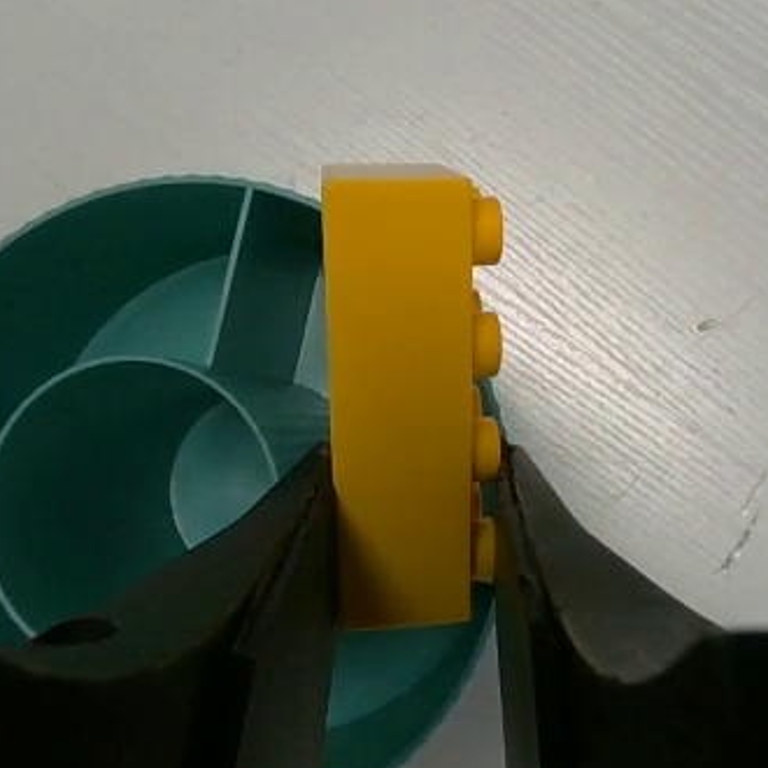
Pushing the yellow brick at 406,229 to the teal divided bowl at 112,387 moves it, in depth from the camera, farther
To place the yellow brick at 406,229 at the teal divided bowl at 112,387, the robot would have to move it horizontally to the left in the image.
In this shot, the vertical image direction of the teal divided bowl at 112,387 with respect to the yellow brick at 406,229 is down.
